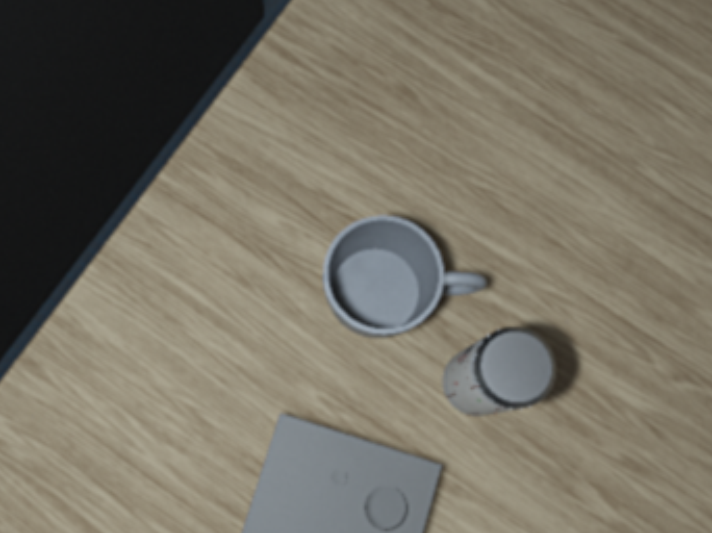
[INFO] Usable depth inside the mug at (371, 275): 2.7 in
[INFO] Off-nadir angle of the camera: 13 deg
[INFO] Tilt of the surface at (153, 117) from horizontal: 90 deg
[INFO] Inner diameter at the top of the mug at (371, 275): 3.2 in
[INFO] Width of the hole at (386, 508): 1.3 in
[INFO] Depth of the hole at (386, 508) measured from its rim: 0.5 in
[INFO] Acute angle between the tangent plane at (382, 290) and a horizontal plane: 0 deg
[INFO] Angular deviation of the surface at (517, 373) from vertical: 90 deg
